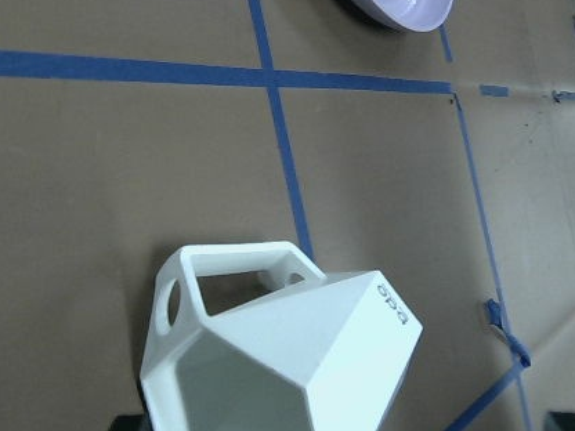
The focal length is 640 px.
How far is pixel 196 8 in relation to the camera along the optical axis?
11.93 inches

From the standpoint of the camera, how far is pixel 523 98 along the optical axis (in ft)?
2.133

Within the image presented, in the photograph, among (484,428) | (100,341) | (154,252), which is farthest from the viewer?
(484,428)

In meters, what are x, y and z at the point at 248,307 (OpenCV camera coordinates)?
(-0.014, 0.034, 0.237)

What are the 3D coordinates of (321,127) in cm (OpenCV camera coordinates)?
(2.0, -5.1, 36.7)

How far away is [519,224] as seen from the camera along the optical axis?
22.99 inches

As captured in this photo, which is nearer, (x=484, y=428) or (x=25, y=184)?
(x=25, y=184)

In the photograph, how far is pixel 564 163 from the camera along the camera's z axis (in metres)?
0.726

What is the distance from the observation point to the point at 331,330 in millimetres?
237

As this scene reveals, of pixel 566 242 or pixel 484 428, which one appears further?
pixel 566 242

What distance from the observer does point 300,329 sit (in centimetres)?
23.2

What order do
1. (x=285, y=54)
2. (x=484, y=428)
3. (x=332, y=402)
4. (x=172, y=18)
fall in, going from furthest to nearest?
(x=484, y=428) > (x=285, y=54) > (x=172, y=18) > (x=332, y=402)

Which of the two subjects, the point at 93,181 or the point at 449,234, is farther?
the point at 449,234

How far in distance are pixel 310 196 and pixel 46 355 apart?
169 mm

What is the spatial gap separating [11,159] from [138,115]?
0.060 meters

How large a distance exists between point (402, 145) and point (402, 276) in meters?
0.092

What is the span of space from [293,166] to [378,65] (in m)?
0.130

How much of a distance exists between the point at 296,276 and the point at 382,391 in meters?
0.076

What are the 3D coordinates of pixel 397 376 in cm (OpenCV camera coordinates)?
(4.4, 6.5, 26.0)

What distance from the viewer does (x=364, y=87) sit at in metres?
0.410

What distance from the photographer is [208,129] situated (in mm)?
297

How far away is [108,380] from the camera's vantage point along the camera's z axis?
238 millimetres

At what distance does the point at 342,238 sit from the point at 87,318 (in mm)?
169
